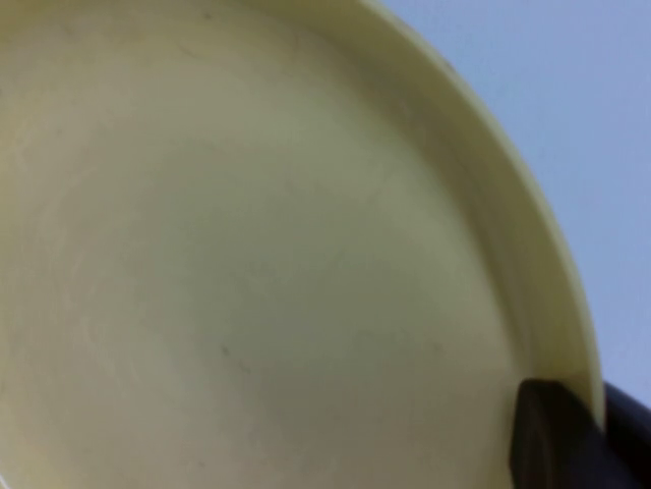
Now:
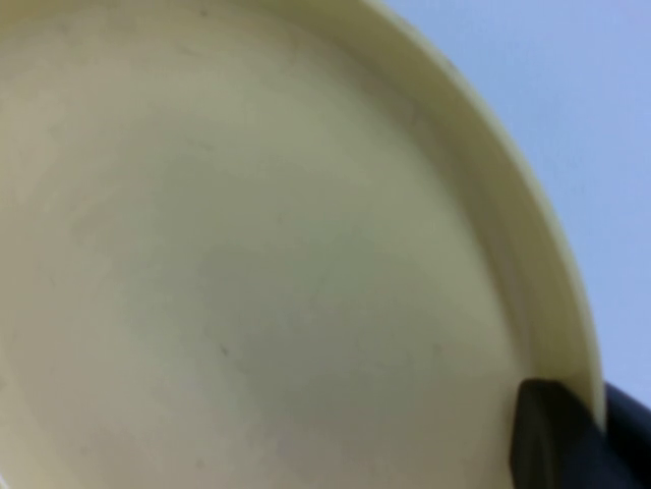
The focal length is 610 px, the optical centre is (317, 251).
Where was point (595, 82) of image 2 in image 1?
[549, 62]
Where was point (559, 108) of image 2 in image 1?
[517, 88]
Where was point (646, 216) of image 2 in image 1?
[596, 187]
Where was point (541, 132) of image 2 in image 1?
[501, 111]
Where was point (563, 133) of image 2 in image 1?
[520, 112]
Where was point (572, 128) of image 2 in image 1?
[528, 107]
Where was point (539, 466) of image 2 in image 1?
on the gripper
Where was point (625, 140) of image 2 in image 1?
[576, 116]
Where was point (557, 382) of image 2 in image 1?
on the gripper
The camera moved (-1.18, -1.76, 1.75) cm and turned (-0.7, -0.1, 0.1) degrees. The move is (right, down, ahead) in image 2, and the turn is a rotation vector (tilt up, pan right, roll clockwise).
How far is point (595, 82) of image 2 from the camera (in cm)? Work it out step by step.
Same point in image 1: (549, 62)
Lens distortion: small
Without the rotation = (549, 62) rotated by (0.7, 0.1, -0.1) degrees = (551, 53)
Disparity in x = 551 − 595 = -44 px
Pixels from centre = 551 − 317 = 234 px
Depth = (focal length × move right − pixels from centre × move ahead) / disparity = (610 × (-1.18) − 234 × 1.75) / (-44) = (-719.8 − 409.5) / (-44) = -1129.3 / (-44) = 25.7 cm
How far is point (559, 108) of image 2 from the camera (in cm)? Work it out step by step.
Same point in image 1: (517, 88)
Lens distortion: small
Without the rotation = (517, 88) rotated by (0.7, 0.1, -0.1) degrees = (519, 80)
Disparity in x = 519 − 559 = -40 px
Pixels from centre = 519 − 317 = 202 px
Depth = (focal length × move right − pixels from centre × move ahead) / disparity = (610 × (-1.18) − 202 × 1.75) / (-40) = (-719.8 − 353.5) / (-40) = -1073.3 / (-40) = 26.8 cm
